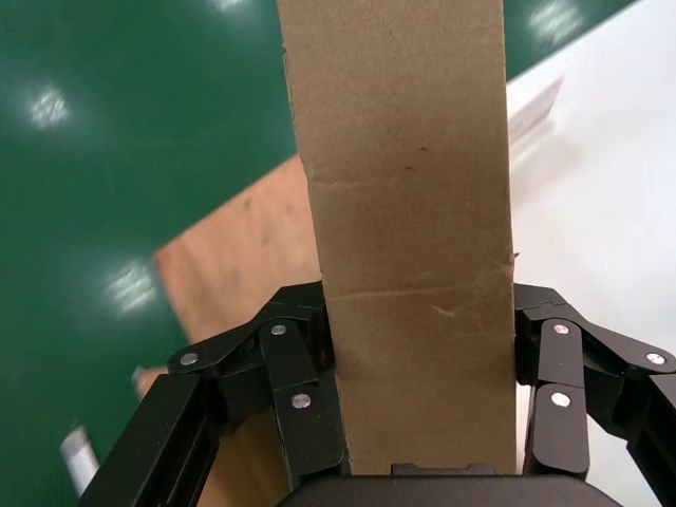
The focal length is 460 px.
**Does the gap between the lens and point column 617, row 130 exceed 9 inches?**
Yes.

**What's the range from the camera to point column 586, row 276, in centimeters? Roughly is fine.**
Approx. 52 centimeters.

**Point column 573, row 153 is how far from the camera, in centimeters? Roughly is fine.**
Approx. 53 centimeters.

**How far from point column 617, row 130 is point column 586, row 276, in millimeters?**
Approx. 178 millimeters.

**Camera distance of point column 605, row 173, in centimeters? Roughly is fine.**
Approx. 52 centimeters.

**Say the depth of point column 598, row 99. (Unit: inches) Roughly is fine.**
Approx. 21 inches.

